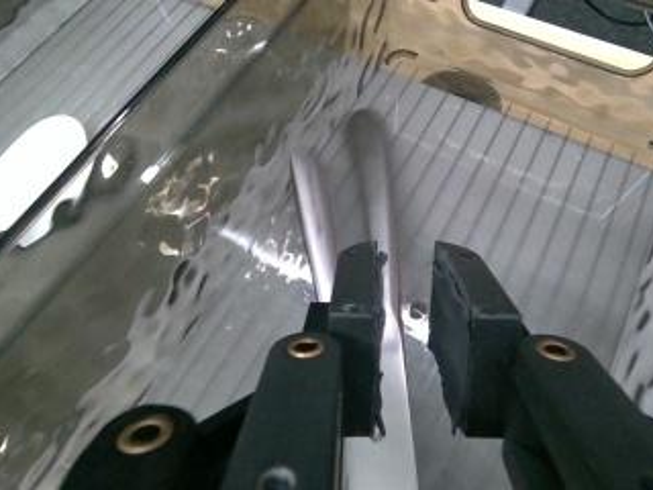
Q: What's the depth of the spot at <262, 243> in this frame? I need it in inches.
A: 7.5in
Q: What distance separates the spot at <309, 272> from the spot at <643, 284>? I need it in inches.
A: 5.3in
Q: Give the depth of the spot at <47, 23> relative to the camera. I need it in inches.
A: 10.2in
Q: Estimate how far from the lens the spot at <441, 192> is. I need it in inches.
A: 7.6in
